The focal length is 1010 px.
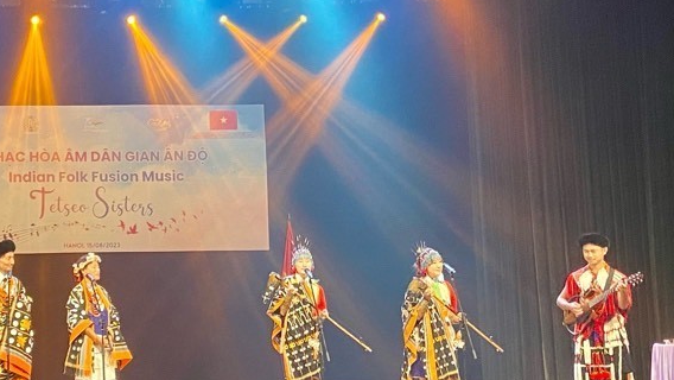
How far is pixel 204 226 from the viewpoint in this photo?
12623mm

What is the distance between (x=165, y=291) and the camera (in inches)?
506

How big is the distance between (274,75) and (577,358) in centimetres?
680

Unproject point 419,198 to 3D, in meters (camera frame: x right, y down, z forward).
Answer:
(1.09, 0.12, 13.51)

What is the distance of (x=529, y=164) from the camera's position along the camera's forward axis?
12.2 meters

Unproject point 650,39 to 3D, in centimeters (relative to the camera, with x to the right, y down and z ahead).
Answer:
(336, -161, 1104)

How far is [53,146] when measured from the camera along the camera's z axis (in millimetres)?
12276

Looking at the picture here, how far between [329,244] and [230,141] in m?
1.90

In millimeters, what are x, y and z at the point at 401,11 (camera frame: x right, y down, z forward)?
(856, -2370, 13540)

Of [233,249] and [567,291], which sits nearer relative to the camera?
[567,291]

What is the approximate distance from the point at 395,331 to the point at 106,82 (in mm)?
4947

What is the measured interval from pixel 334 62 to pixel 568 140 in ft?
10.9

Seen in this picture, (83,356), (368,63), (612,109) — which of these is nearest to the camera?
(83,356)

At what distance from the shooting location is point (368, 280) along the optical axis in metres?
13.3

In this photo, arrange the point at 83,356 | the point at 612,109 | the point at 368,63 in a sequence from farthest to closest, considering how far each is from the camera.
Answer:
the point at 368,63
the point at 612,109
the point at 83,356

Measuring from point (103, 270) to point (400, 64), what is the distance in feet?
15.6

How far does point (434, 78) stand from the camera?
537 inches

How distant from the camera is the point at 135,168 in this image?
12.4 m

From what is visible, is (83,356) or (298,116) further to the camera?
(298,116)

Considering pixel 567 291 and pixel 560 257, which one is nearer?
pixel 567 291

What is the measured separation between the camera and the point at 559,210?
39.2 feet

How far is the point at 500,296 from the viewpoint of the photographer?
1255 cm

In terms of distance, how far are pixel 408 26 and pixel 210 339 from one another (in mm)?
4883
